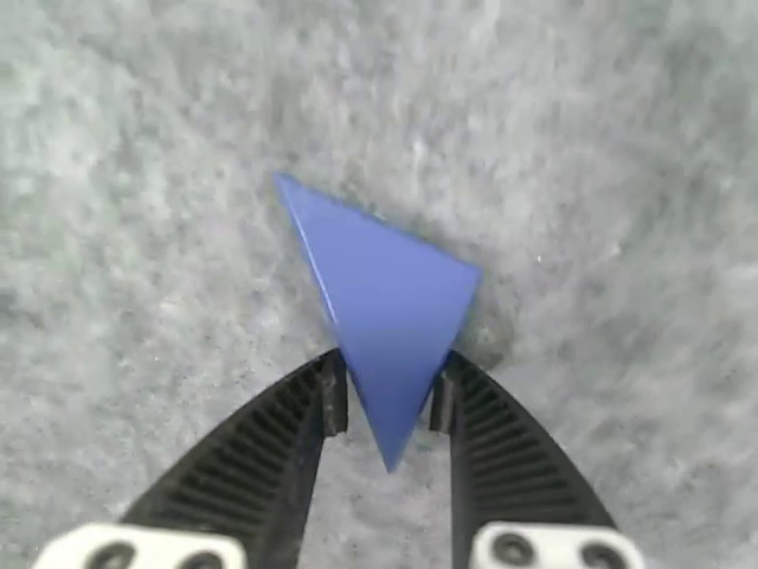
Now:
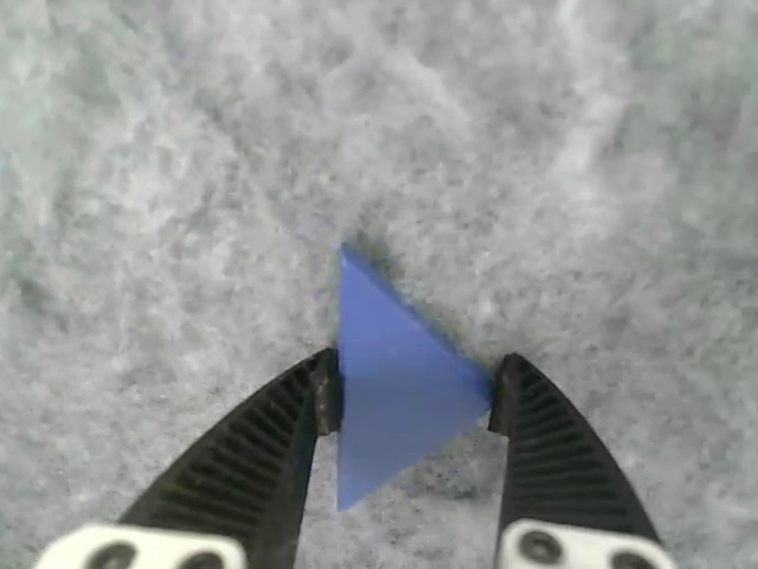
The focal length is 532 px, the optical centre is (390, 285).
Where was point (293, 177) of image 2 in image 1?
[196, 88]
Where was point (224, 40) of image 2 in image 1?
out of view
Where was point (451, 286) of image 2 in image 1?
[380, 142]
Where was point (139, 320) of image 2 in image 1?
[106, 287]
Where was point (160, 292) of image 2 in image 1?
[116, 248]
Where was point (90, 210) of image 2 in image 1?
[24, 189]
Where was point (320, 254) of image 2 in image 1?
[248, 154]
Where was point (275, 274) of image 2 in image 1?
[215, 190]
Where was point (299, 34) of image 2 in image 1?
out of view
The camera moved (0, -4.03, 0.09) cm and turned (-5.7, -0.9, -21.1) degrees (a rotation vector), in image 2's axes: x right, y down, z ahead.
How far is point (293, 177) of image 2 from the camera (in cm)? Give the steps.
Same point in image 1: (196, 88)
Lens distortion: small
With the camera's turn undone = (196, 88) rotated by (5.7, 0.9, 21.1) degrees = (293, -31)
Shift in y = -31 - 177 = -208 px
Pixels from centre = -31 - 285 = -316 px
Depth = (focal length × move down - pixels from centre × move ahead) / shift = (532 × (-4.03) - (-316) × 0.09) / (-208) = (-2143.96 - (-28.44)) / (-208) = -2115.52 / (-208) = 10.2 cm
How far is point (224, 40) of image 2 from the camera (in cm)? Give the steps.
Same point in image 1: out of view, so can't triangulate
Estimated depth ≈ 9.1 cm
